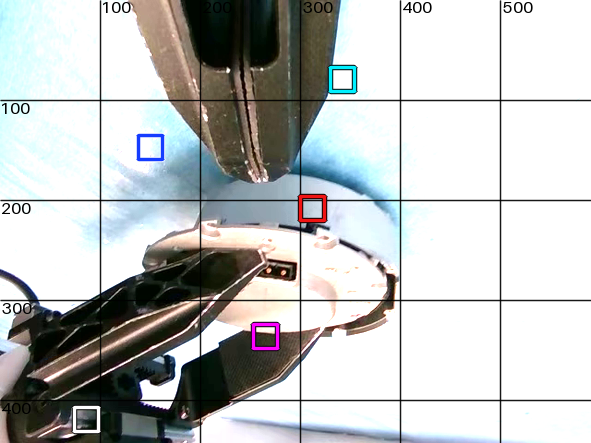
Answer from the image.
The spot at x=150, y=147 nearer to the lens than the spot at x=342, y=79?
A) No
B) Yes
A)
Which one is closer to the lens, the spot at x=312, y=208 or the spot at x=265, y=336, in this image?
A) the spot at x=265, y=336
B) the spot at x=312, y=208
B)
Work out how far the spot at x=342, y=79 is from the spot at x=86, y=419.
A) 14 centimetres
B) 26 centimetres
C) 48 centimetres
A)
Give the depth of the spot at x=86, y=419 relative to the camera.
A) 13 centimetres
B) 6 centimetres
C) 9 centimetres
A)
